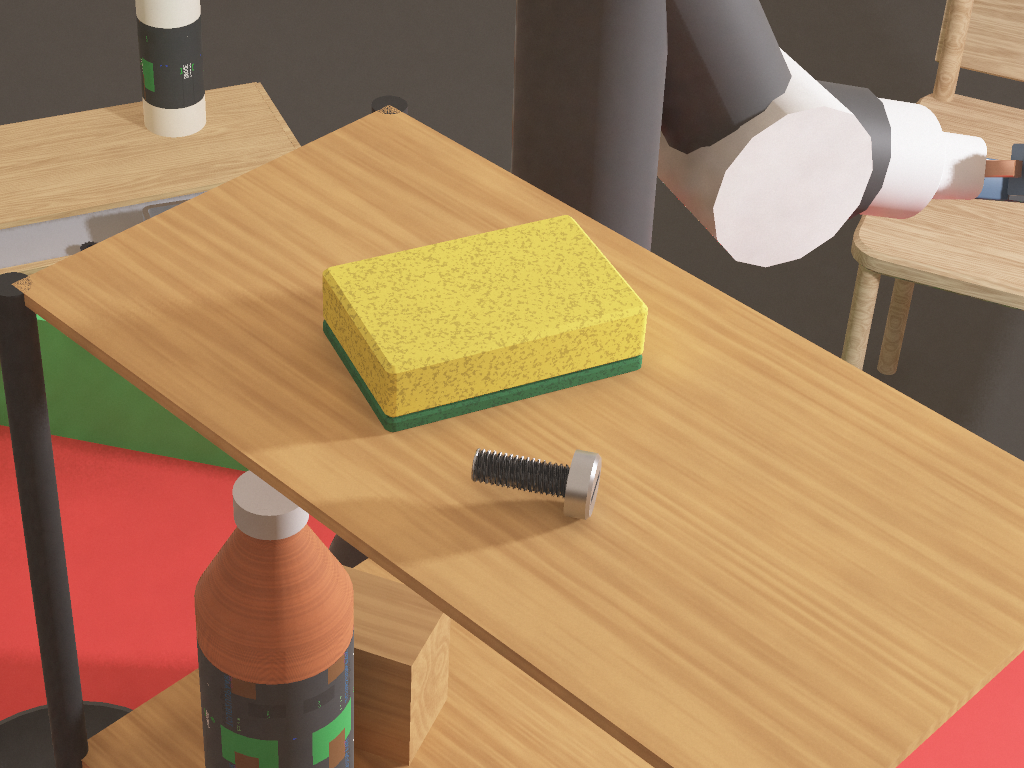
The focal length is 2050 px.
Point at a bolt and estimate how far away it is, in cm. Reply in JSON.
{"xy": [544, 477], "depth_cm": 68.7}
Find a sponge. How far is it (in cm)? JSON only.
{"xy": [481, 321], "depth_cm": 72.8}
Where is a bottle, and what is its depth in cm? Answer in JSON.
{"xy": [275, 641], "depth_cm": 81.9}
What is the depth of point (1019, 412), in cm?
293.6
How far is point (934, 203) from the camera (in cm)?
251.0
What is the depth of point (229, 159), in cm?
247.4
